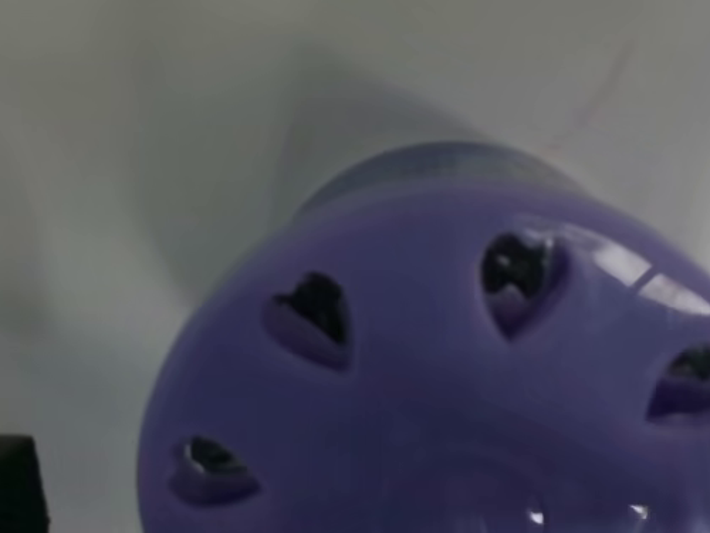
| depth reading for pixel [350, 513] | 9.6 cm |
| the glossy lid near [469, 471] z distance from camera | 9.4 cm |
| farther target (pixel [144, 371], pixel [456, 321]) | pixel [144, 371] |
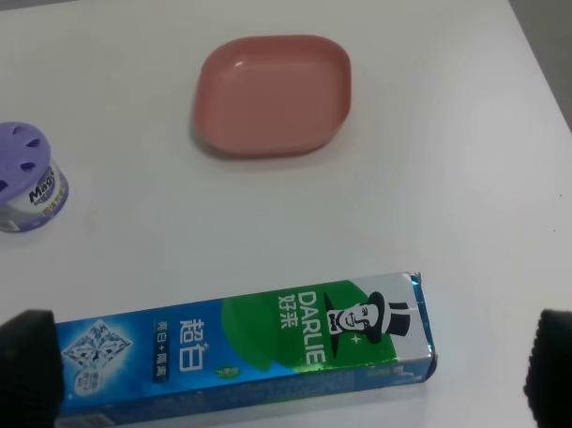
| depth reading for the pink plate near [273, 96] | 51.9 cm |
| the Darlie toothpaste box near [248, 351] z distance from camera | 34.0 cm |
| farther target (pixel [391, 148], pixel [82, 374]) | pixel [391, 148] |
